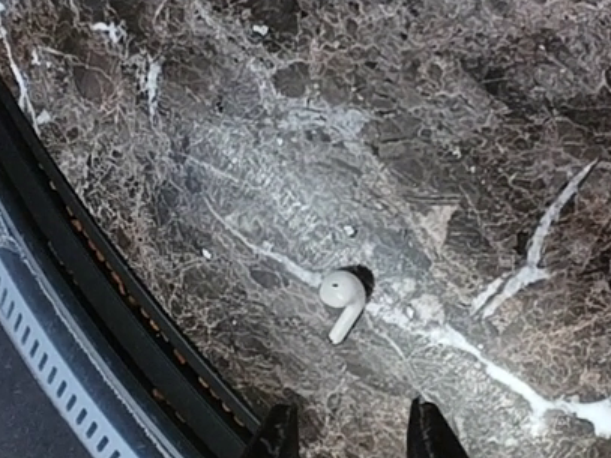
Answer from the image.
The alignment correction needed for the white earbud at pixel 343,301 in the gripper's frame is 0.1 in to the left and 1.8 in down.
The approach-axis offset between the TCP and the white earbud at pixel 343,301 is 3.6 in.
